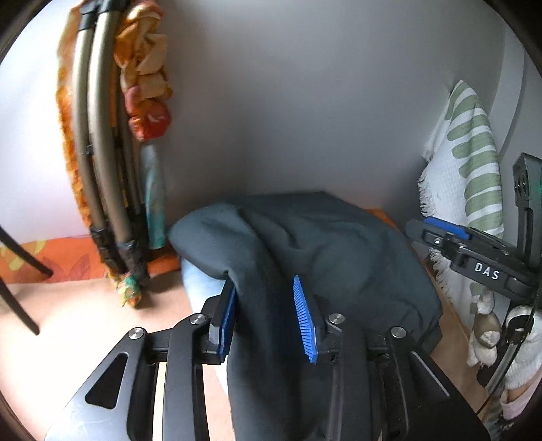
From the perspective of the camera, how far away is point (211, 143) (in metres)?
0.214

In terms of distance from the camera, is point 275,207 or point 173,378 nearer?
point 173,378

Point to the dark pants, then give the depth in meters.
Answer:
[305, 244], 0.179 meters

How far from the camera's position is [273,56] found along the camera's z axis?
164 millimetres

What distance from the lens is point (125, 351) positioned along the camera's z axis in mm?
49

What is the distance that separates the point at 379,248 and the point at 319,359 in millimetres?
158

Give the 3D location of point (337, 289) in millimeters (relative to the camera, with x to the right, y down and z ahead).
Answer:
(56, 51, 158)

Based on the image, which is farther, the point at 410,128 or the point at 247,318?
the point at 410,128

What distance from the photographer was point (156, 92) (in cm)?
11.9

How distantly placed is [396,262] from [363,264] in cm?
5.0

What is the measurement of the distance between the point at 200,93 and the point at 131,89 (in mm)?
81

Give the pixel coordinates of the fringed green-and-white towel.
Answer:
[471,163]

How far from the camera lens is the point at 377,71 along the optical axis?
205 mm

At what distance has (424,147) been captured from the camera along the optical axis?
35.7cm

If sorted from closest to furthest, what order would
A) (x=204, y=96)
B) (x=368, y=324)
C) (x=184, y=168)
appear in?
(x=368, y=324), (x=204, y=96), (x=184, y=168)

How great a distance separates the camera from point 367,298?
15.7 cm

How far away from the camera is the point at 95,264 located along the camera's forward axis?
191 mm

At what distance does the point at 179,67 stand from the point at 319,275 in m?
0.231

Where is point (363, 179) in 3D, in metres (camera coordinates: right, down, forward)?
(0.182, -0.091, 0.361)
